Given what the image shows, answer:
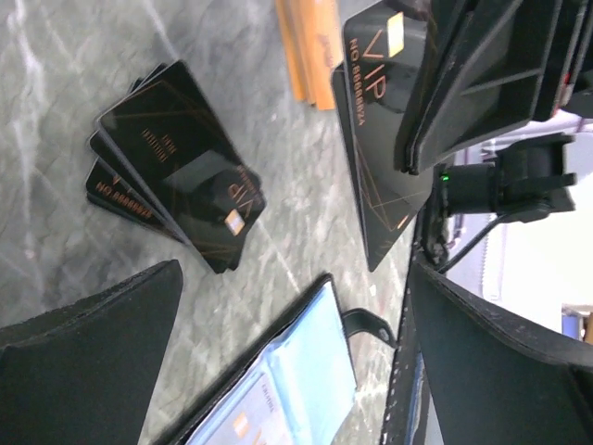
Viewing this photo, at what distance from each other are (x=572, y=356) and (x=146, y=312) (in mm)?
107

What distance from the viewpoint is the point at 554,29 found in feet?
0.52

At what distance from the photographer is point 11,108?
128mm

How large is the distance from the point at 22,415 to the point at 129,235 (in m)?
0.10

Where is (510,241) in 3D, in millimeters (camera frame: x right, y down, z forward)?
(461, 41, 839)

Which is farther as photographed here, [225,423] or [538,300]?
[538,300]

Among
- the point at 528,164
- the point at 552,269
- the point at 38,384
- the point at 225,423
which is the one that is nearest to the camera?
the point at 38,384

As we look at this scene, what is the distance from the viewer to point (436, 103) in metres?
0.15

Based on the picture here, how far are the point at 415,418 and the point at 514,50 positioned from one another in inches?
14.86

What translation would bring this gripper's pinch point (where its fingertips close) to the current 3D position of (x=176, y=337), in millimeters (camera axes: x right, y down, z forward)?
(-52, 32, 28)

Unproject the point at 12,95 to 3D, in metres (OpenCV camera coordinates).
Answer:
(-0.090, -0.040, 0.129)

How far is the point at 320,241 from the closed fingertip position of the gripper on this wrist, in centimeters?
12.9

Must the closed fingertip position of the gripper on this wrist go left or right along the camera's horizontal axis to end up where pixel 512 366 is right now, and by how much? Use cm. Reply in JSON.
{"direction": "right", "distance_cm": 4.1}

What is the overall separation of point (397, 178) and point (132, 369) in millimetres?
108

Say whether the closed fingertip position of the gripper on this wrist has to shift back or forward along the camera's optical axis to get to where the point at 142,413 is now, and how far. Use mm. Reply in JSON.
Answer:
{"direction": "back", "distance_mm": 31}

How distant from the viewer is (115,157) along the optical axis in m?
0.15

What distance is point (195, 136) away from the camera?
183 millimetres

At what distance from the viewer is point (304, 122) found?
0.27 m

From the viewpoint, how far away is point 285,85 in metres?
0.25

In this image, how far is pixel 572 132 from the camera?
1.334ft

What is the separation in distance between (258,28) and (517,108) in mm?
145

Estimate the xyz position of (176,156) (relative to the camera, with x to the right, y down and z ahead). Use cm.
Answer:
(-5.2, -2.9, 17.5)

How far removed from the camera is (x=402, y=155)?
0.15 m

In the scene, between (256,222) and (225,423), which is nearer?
(225,423)

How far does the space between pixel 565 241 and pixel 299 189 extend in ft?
5.41

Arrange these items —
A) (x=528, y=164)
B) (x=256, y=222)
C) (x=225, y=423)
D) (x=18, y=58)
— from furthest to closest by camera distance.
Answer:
(x=528, y=164)
(x=256, y=222)
(x=225, y=423)
(x=18, y=58)

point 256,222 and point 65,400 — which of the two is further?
point 256,222
